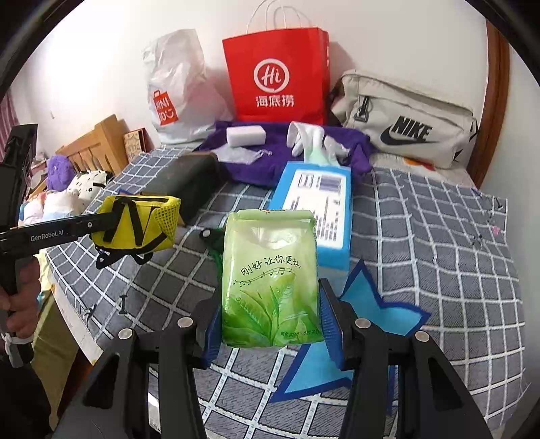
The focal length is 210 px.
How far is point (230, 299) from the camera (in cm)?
9.3
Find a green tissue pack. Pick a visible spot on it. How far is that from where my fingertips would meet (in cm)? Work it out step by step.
Where the fingertips would meet: pixel (276, 287), depth: about 12.9 cm
Green tissue pack: pixel (270, 280), depth: about 9.7 cm
Forward = object depth - fingertip depth = 9.7 - 12.9 = -3.2 cm
Right of the fingertips: about -0.3 cm
Down from the fingertips: about -1.2 cm
Straight-line distance = sqrt(forward^2 + right^2 + down^2) = sqrt((-3.2)^2 + (-0.3)^2 + (-1.2)^2) = 3.4 cm
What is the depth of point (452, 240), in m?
0.22
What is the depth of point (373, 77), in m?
0.31
